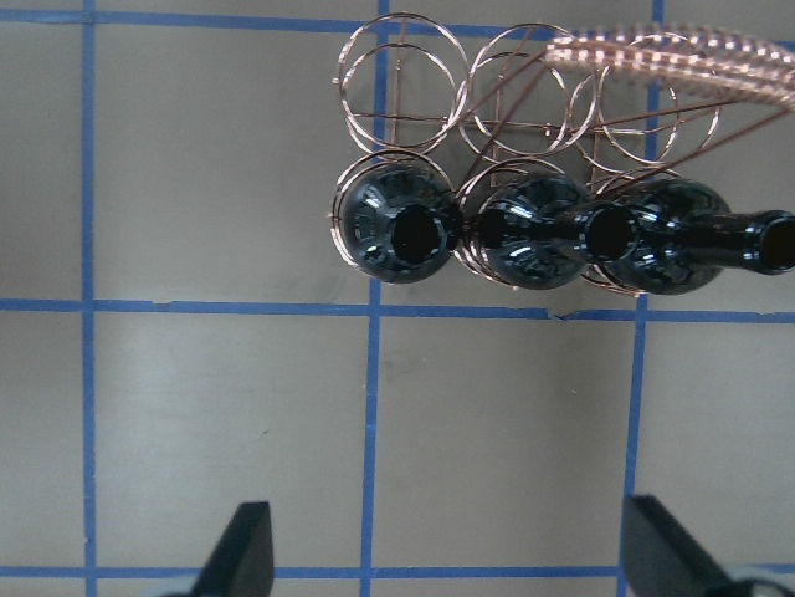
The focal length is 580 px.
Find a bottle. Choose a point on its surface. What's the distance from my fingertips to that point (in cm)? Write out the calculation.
Where the fingertips would meet: pixel (442, 506), depth ≈ 16.0 cm
Bottle: pixel (693, 236), depth ≈ 31.4 cm
Ahead = object depth - fingertip depth = 31.4 - 16.0 = 15.4 cm
Right of the fingertips ≈ 14.8 cm
Down from the fingertips ≈ -9.1 cm
Distance = √(ahead² + right² + down²) = √(15.4² + 14.8² + (-9.1)²) = 23.2 cm
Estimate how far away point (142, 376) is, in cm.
50.1
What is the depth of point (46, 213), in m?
0.485
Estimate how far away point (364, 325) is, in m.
0.506
